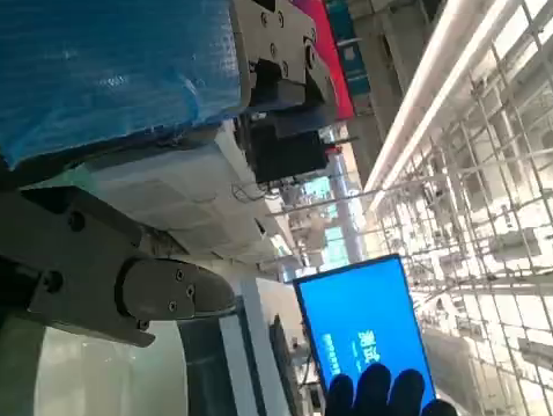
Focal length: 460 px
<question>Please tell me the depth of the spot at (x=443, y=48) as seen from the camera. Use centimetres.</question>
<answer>Close to 415.1 cm.</answer>
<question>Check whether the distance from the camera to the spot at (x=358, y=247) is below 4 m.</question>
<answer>No</answer>
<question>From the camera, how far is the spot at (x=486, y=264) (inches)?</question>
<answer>190.8 in.</answer>
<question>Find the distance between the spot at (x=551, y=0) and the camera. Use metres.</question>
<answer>I'd estimate 3.155 m.</answer>
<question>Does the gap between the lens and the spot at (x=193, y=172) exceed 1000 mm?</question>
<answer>Yes</answer>
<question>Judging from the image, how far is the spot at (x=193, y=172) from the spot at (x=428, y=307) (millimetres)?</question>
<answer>About 4474 mm apart.</answer>
